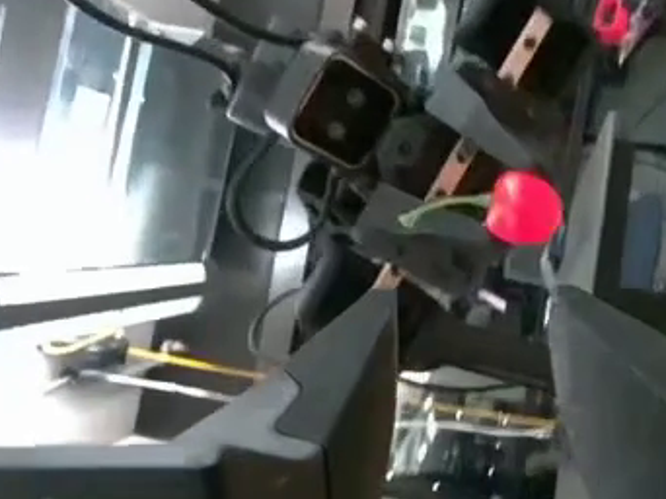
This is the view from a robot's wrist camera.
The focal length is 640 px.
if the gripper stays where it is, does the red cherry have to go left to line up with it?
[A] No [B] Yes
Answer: [B]
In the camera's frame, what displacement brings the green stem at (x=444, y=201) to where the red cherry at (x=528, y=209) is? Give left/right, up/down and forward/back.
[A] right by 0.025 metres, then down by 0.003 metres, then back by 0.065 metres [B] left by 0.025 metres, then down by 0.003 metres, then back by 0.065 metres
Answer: [A]
